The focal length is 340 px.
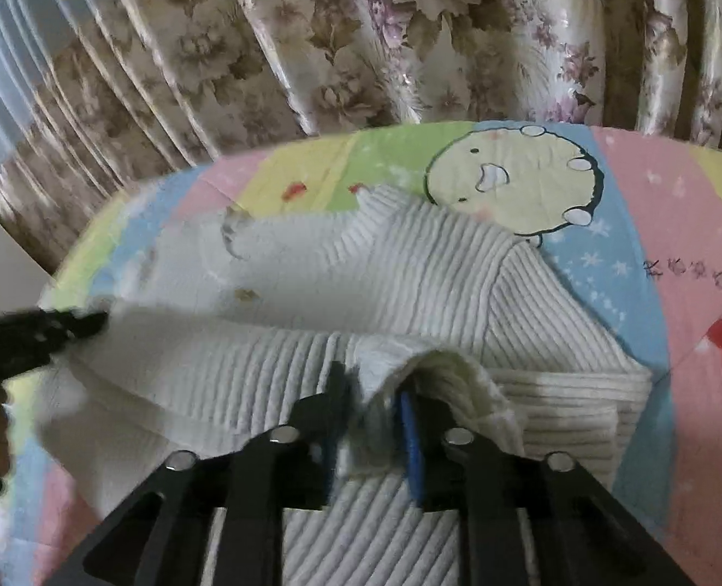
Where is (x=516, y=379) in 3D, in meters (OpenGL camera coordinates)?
(0.066, -0.037, -0.130)

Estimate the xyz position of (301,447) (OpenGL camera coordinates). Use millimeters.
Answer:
(-15, -39, -78)

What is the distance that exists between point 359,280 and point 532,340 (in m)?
0.102

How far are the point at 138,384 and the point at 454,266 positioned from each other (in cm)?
20.0

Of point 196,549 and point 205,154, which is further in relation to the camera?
point 205,154

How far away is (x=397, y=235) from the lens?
198 millimetres

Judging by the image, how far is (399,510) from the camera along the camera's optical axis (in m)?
0.103

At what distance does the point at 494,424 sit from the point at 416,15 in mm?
436

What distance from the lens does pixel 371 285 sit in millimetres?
192

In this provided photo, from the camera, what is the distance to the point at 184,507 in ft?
0.176

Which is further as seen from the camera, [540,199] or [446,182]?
[446,182]

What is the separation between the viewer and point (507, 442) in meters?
0.107

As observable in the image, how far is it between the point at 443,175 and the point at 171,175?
433 millimetres

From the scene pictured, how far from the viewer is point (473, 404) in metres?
0.119

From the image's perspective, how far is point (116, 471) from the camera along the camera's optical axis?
16.3 cm

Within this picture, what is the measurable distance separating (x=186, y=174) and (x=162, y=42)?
0.932 feet

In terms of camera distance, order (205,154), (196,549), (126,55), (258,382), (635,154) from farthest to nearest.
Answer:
(205,154) → (126,55) → (635,154) → (258,382) → (196,549)

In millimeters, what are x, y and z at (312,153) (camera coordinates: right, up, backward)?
(-52, 146, -330)

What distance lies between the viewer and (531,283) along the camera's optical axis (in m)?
0.160

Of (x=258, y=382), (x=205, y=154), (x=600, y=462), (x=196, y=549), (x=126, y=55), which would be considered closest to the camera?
(x=196, y=549)

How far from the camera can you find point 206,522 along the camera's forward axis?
57 mm

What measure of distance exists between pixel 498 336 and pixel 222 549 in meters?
0.142

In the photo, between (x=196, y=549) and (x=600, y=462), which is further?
(x=600, y=462)
